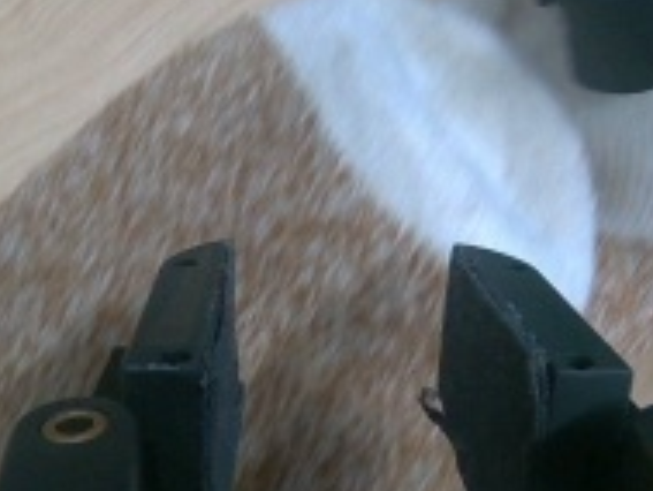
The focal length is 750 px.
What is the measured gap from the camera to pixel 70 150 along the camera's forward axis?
0.406ft

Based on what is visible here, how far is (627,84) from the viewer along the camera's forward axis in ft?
0.443

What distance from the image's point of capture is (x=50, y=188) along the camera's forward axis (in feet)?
0.395

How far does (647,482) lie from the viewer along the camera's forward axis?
66 mm

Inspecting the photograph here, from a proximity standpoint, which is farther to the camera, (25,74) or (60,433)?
(25,74)

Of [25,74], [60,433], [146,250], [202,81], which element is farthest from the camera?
[25,74]

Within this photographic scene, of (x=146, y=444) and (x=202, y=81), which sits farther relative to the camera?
(x=202, y=81)

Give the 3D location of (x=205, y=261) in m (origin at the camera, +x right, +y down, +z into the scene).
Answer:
(-0.016, 0.002, 0.096)

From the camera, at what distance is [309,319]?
127mm

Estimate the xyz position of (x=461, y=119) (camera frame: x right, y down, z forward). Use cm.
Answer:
(2.5, -2.4, 14.5)

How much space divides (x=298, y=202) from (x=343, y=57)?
0.031 meters

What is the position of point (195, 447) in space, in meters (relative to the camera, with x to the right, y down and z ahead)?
(-0.013, 0.020, 0.074)

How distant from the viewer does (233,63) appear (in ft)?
0.470

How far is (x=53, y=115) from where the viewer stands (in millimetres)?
211

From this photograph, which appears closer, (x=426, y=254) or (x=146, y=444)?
(x=146, y=444)

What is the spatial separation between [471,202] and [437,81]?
26mm

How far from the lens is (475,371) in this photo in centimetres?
9.0

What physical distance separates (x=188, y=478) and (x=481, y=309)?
1.52 inches

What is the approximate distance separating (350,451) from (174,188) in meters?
0.055

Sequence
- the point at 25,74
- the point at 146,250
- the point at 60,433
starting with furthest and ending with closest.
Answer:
the point at 25,74 → the point at 146,250 → the point at 60,433

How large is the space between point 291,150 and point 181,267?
0.049 meters

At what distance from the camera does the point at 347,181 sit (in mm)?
136

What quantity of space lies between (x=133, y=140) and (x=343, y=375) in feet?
0.180
